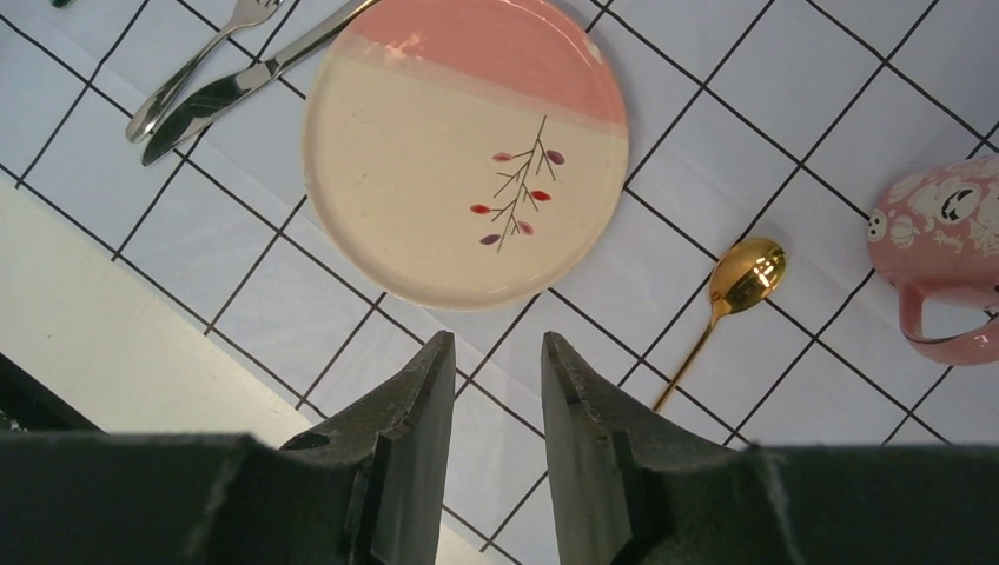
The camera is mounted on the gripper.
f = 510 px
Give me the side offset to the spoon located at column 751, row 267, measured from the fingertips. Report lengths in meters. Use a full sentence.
The left/right gap between the gripper fingers and the spoon located at column 751, row 267 measures 0.155 meters to the right.

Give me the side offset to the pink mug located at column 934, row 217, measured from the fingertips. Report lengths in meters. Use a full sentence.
The left/right gap between the gripper fingers and the pink mug located at column 934, row 217 measures 0.235 meters to the right.

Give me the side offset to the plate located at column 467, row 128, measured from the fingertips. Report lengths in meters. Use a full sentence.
The left/right gap between the gripper fingers and the plate located at column 467, row 128 measures 0.022 meters to the left.

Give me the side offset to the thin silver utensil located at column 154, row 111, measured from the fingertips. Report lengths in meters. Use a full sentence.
The left/right gap between the gripper fingers and the thin silver utensil located at column 154, row 111 measures 0.235 meters to the left.

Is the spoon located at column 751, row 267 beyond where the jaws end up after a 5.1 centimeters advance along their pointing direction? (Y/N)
Y

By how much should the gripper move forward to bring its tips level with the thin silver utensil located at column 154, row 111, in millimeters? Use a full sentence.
Along where the gripper points, the separation between its tips and the thin silver utensil located at column 154, row 111 is 225 millimeters.

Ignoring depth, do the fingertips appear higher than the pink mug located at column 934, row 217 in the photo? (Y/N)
N.

